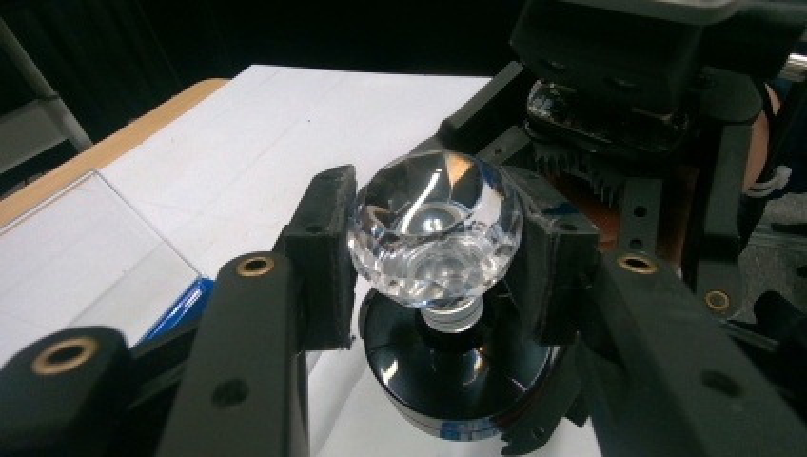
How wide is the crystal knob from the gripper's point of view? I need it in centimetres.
The span of the crystal knob from edge to edge is 3.5 cm.
